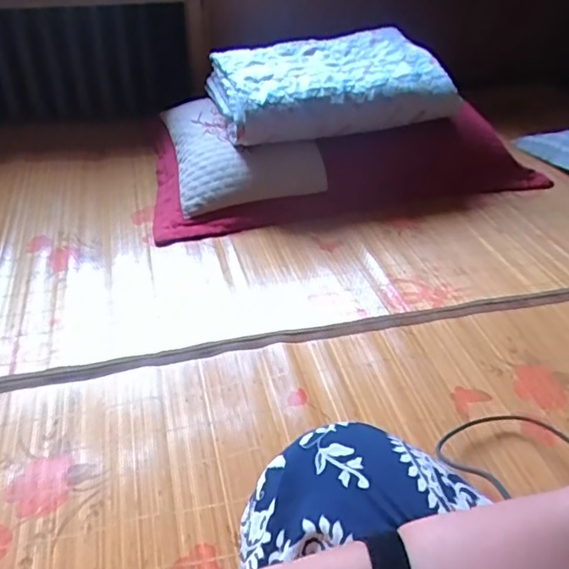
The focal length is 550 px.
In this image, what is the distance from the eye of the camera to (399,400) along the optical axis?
0.695 m

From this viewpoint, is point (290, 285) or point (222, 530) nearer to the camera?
point (222, 530)

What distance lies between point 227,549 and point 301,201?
735 millimetres

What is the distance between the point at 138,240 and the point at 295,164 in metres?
0.341

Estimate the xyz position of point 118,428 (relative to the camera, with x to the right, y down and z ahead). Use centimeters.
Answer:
(-19.4, 16.8, 64.4)

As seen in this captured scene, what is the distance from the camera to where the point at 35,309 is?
0.836 meters

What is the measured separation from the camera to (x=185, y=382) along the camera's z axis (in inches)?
27.94

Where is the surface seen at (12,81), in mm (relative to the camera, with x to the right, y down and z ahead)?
(-764, -569, 1551)

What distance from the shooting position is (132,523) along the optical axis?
21.53 inches

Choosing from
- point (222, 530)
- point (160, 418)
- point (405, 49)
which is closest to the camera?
point (222, 530)

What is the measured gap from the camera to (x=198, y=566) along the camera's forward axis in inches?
20.43

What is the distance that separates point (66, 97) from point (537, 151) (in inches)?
52.59

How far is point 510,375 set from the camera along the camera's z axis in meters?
0.749

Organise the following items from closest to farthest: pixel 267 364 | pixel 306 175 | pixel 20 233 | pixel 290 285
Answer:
pixel 267 364, pixel 290 285, pixel 20 233, pixel 306 175

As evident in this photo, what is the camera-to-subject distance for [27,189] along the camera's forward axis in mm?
1152

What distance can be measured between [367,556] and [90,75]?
5.122 feet

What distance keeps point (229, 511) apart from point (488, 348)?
1.410 feet

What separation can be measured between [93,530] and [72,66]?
1356 mm

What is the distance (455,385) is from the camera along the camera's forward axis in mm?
720

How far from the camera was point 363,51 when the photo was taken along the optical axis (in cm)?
123.5

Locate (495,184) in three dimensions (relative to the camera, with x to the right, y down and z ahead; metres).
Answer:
(0.556, -0.264, 1.454)

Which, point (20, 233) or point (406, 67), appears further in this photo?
point (406, 67)

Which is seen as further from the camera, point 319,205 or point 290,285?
point 319,205
